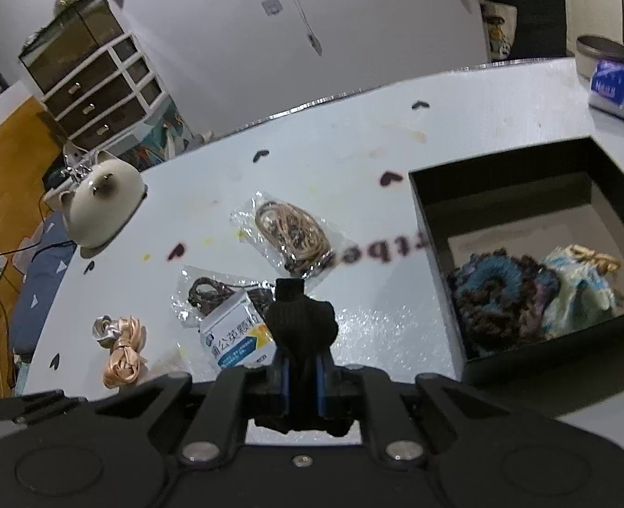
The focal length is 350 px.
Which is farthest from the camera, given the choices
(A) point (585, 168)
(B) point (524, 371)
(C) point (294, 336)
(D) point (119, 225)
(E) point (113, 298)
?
(D) point (119, 225)

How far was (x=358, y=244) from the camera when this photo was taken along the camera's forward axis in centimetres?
35.0

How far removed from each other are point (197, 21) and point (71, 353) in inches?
41.50

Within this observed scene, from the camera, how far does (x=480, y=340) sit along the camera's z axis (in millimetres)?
198

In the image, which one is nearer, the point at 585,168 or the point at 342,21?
the point at 585,168

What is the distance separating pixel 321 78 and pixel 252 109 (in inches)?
10.80

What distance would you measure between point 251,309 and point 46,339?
42.5cm

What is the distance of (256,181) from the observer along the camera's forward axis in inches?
19.16

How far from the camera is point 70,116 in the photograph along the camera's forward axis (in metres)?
0.897

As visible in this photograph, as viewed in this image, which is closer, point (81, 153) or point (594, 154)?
point (594, 154)

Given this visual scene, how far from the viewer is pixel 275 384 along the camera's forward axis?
92 millimetres

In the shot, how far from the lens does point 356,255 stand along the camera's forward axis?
0.342 meters

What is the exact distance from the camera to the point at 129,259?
0.486m

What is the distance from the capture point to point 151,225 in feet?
1.714

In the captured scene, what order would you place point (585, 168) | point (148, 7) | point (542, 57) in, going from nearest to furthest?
1. point (585, 168)
2. point (148, 7)
3. point (542, 57)

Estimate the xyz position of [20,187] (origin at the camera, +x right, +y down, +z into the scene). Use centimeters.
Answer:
(-107.8, -26.0, 93.6)

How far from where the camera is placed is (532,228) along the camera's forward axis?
0.284 meters

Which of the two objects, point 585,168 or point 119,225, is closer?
point 585,168

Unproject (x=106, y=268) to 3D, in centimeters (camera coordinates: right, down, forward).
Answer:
(-33.6, 2.2, 49.7)

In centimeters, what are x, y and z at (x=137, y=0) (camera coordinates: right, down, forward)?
(-57.6, -85.3, 82.0)

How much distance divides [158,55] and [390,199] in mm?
1095

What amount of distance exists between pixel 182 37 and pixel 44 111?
71.9 cm

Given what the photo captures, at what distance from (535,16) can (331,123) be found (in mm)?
1090
